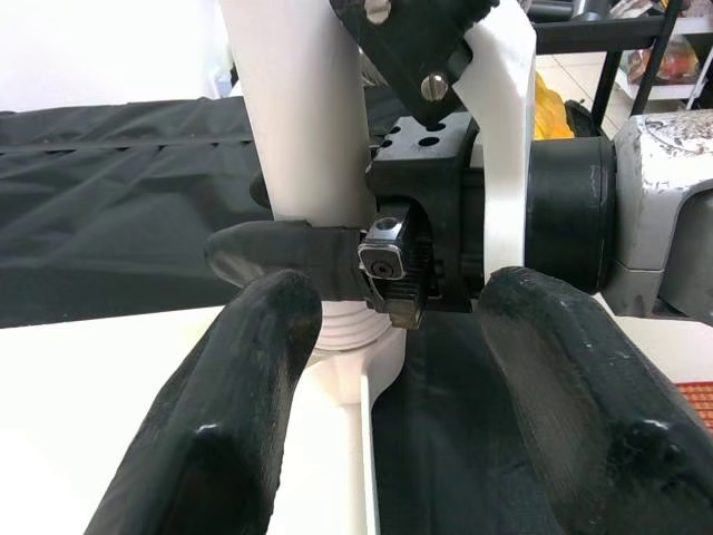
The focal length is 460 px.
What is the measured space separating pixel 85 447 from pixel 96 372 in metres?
0.035

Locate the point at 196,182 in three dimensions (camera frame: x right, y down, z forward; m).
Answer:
(-0.119, -0.062, 0.326)

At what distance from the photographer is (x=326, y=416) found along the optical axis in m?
0.179

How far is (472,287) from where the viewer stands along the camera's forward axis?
12.4 cm

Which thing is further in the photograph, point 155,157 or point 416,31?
point 155,157

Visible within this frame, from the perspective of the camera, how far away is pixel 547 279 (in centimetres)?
8.8

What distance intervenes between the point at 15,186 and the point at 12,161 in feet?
0.186

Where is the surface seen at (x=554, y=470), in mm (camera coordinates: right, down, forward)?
(29, 31, 69)

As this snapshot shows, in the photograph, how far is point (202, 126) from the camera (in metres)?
0.398

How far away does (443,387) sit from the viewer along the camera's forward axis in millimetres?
188

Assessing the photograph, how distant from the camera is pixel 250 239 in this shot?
0.457ft

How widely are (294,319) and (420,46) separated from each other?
59 millimetres

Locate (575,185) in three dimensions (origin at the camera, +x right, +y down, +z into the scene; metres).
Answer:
(0.053, -0.020, 0.112)

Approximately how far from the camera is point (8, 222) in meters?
0.307

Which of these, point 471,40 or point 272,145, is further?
point 272,145

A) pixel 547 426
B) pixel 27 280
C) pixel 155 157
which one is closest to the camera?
pixel 547 426

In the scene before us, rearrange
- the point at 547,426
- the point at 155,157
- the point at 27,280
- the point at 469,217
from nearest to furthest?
the point at 547,426
the point at 469,217
the point at 27,280
the point at 155,157

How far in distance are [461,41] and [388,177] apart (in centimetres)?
4.0

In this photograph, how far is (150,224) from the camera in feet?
0.958

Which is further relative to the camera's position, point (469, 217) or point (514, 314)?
point (469, 217)

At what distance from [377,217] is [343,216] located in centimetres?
2.4

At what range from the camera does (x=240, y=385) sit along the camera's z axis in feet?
0.200

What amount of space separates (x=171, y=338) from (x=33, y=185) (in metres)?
0.226
